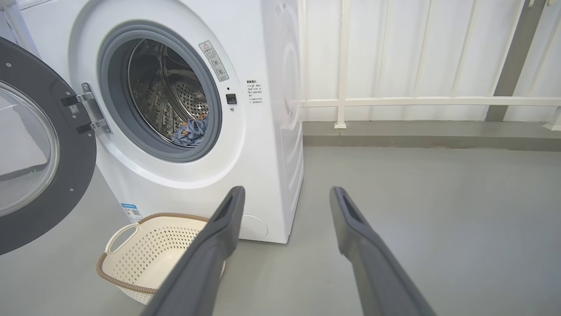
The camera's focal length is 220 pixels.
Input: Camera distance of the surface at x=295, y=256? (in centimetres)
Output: 61.3 cm
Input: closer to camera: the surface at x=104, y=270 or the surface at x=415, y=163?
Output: the surface at x=104, y=270
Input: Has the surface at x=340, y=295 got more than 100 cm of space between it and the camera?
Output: no
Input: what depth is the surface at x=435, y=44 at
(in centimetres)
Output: 101.4 cm
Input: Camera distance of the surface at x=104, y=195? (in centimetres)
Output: 99.1 cm
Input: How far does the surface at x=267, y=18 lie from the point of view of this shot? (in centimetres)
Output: 38.3 cm
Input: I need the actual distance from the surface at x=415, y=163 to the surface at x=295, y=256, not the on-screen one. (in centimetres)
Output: 75.1 cm
